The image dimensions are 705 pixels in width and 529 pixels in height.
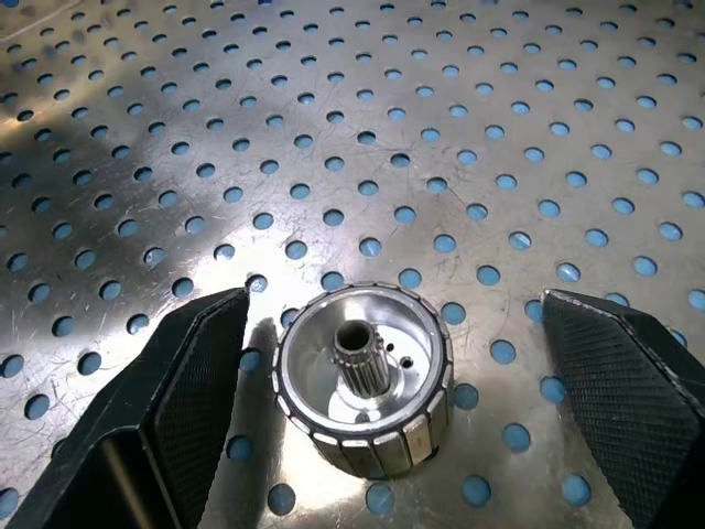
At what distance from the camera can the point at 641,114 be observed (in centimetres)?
14.1

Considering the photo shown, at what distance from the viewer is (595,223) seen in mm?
121

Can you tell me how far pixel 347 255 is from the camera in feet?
0.399

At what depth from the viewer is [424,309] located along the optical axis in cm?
8.8

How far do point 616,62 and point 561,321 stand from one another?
0.117 metres

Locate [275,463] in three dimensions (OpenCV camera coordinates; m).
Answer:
(-0.016, 0.043, 0.095)

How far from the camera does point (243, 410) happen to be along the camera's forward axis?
0.101 meters

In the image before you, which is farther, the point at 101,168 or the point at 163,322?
the point at 101,168

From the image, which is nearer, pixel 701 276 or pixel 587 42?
pixel 701 276

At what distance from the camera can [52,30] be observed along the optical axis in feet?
0.630

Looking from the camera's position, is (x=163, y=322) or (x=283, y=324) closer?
(x=163, y=322)

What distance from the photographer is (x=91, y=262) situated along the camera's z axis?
0.125 meters

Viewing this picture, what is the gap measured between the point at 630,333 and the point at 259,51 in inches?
6.33

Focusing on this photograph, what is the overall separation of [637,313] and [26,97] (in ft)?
0.704

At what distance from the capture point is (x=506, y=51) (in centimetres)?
16.1

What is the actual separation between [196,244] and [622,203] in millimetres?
125

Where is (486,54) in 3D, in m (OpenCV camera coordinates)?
(0.052, -0.080, 0.161)

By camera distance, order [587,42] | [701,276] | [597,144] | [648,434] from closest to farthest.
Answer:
1. [648,434]
2. [701,276]
3. [597,144]
4. [587,42]

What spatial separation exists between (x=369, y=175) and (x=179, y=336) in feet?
0.269

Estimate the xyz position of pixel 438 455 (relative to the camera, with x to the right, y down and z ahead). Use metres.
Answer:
(0.020, 0.041, 0.094)

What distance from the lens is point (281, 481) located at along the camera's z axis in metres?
0.093

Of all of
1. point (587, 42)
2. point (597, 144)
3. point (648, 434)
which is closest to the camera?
point (648, 434)

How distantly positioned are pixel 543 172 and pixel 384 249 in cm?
5.6
